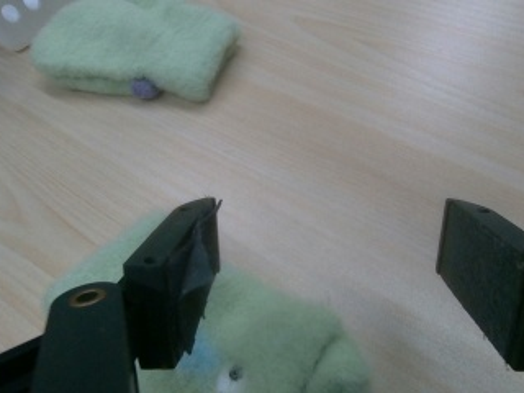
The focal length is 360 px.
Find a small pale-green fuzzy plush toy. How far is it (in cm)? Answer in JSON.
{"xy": [141, 48], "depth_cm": 20.2}
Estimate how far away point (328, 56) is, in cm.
21.8
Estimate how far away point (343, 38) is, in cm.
22.7
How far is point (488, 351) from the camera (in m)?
0.12
